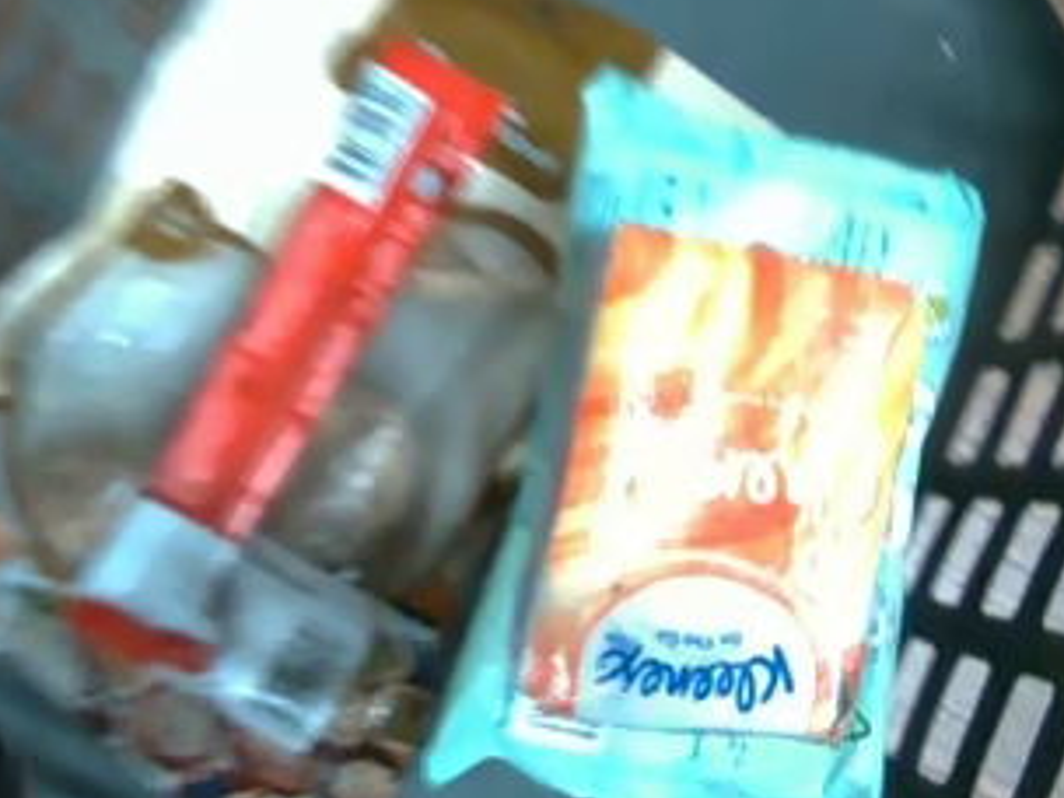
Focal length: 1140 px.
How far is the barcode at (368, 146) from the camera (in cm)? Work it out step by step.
True size ≈ 3.0 cm
Edge pixels: (347, 190), (402, 80)
Size in pixels = sqrt((402 - 347)^2 + (190 - 80)^2) = 123 px
Distance from the camera = focal length * true size / size in pixels = 1140 * 3.0 / 123 = 27.8 cm
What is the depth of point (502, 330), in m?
0.284
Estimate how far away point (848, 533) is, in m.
0.178
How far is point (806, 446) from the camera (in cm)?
17.7
